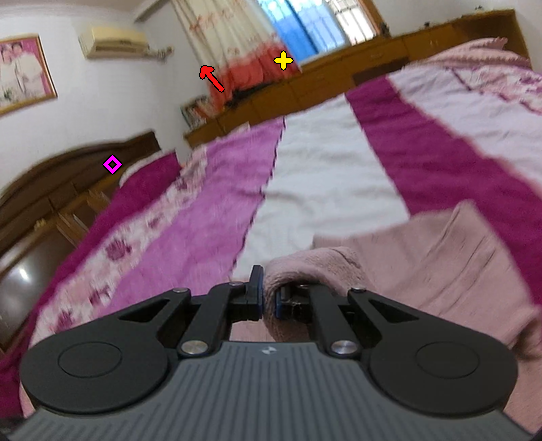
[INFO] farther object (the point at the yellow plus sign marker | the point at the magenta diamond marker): point at the yellow plus sign marker
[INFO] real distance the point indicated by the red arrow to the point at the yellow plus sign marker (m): 0.88
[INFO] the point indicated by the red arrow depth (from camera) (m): 2.39
